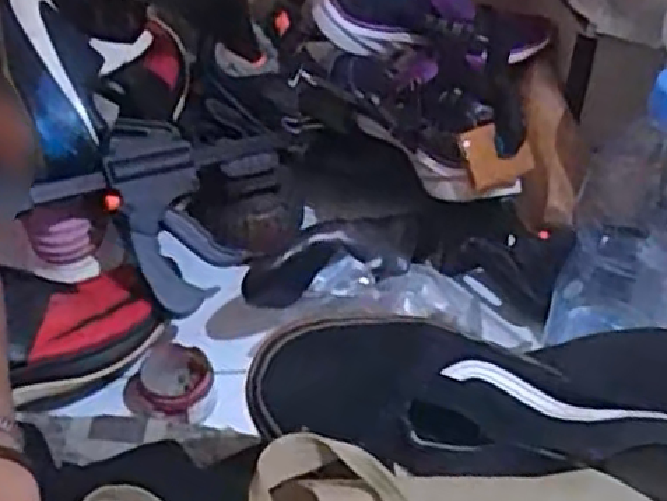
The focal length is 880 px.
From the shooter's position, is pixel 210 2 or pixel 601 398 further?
pixel 210 2

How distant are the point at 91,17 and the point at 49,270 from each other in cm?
22.8

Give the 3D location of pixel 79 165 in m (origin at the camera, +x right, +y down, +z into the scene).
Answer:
(-0.207, -0.069, 0.730)

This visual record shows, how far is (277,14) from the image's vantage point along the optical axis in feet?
2.892

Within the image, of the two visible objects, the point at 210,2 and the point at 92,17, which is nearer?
the point at 92,17

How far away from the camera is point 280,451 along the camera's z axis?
0.372 metres

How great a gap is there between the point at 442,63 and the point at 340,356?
0.357 m

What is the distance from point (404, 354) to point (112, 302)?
341 mm

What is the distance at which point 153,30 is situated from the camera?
97.0 centimetres

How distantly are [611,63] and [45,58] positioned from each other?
55.7 centimetres

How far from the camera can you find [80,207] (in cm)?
76.3

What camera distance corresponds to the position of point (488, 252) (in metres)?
0.816

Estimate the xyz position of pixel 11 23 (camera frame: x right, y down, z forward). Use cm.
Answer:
(-26.1, -18.5, 72.7)

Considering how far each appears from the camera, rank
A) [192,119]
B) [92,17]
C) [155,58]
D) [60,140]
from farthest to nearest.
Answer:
[155,58]
[192,119]
[92,17]
[60,140]

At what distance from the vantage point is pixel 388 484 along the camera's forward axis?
0.382 meters

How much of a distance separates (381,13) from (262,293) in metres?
0.312

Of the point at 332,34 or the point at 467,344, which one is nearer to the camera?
the point at 467,344

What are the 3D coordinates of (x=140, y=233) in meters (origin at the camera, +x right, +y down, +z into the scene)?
(-0.158, -0.015, 0.734)

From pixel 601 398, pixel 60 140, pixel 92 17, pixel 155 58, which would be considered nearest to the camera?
pixel 601 398

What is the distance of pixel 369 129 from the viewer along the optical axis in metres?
0.811

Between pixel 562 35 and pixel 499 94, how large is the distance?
0.282 meters

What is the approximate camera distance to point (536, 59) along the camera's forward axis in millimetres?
955

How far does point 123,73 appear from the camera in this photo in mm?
858
